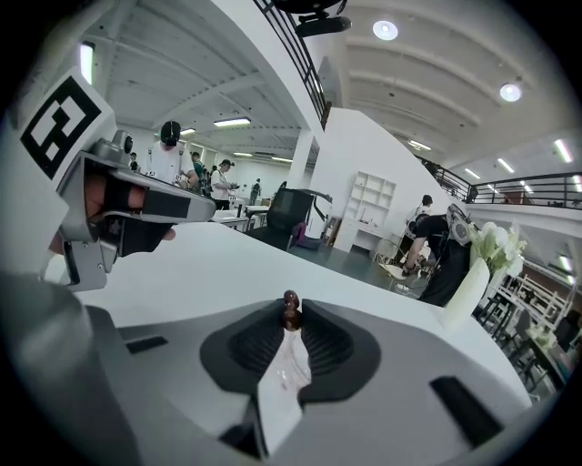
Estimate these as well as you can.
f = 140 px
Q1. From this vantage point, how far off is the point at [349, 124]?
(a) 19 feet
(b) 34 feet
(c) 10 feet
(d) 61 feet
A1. c

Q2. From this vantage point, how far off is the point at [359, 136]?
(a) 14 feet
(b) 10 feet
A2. b

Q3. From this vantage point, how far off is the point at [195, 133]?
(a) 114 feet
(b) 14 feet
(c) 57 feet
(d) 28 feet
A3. b

